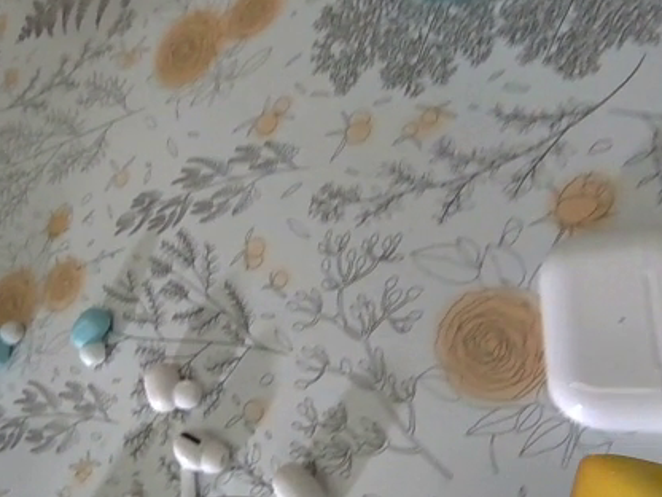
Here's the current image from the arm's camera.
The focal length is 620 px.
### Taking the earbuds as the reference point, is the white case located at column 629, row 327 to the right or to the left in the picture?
Right.

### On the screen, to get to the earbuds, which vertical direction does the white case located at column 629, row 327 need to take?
Down.

